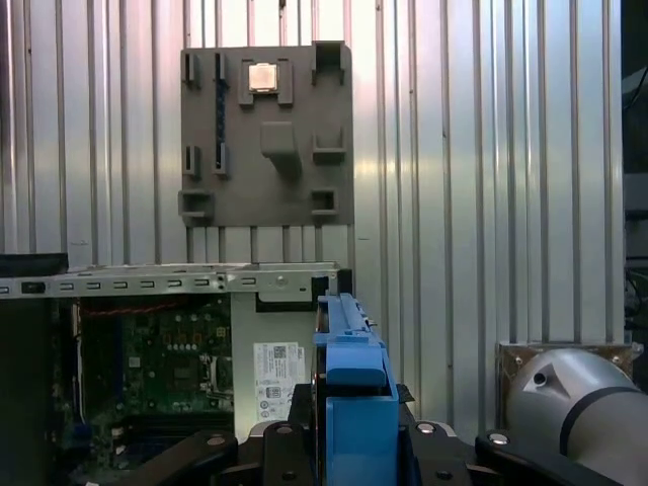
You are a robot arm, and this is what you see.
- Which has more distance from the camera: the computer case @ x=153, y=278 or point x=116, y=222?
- Point x=116, y=222.
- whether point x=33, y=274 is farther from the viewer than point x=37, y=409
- No.
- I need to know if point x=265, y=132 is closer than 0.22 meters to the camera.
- No.
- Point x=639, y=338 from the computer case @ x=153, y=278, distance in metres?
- 1.530 meters.
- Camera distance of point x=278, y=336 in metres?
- 0.336 meters.
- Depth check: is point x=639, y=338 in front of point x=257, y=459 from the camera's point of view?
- No.
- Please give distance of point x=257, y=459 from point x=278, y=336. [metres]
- 0.233 meters.
